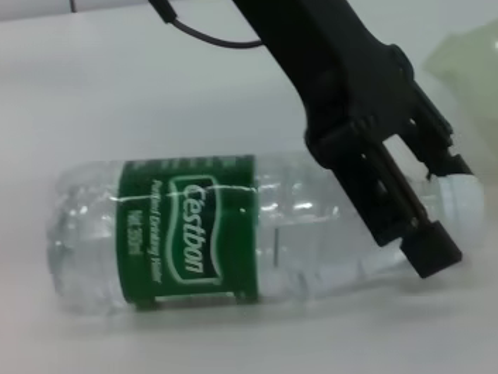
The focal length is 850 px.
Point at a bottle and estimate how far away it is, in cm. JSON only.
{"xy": [229, 227], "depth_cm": 33.1}
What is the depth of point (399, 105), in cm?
32.7
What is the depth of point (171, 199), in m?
0.331
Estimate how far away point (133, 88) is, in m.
0.625
